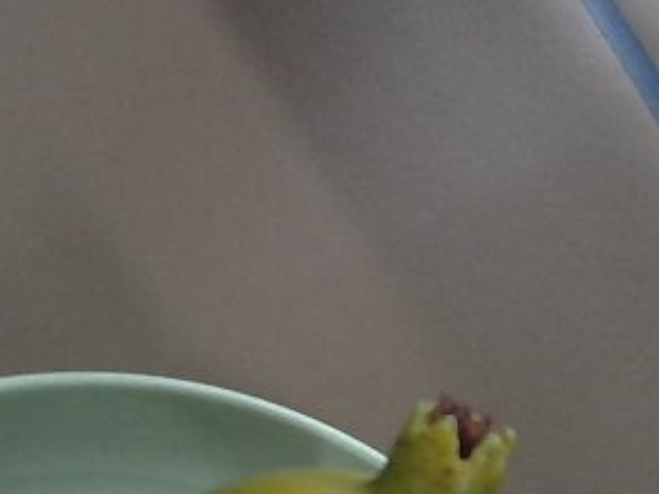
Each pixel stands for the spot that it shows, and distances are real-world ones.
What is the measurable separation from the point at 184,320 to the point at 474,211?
82 mm

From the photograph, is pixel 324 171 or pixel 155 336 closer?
pixel 155 336

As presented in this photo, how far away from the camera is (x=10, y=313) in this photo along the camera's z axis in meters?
0.218

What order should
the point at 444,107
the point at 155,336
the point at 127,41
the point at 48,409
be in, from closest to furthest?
the point at 48,409 → the point at 155,336 → the point at 127,41 → the point at 444,107

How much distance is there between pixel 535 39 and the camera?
293mm

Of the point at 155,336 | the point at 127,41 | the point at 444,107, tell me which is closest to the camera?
the point at 155,336

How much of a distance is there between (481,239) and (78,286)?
4.01 inches

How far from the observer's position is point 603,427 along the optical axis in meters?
0.261

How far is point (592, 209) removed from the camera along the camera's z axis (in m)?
0.281

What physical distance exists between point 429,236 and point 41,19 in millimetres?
107

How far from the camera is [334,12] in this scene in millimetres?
273

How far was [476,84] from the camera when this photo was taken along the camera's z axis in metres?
0.281

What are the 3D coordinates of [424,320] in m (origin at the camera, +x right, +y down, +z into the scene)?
(0.023, 0.018, 0.253)

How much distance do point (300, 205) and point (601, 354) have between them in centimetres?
8.5

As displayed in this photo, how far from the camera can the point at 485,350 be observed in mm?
256

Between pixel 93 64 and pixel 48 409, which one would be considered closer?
pixel 48 409

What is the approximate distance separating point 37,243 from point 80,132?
0.095 ft

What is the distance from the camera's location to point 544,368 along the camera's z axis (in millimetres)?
260

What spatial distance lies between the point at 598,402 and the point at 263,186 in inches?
3.84

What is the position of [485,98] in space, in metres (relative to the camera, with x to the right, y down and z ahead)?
(0.041, -0.039, 0.281)

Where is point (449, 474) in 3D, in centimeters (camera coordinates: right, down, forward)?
(1.5, 2.9, 13.5)

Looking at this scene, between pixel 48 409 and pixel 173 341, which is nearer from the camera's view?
pixel 48 409

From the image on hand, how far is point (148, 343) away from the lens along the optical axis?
0.226 m
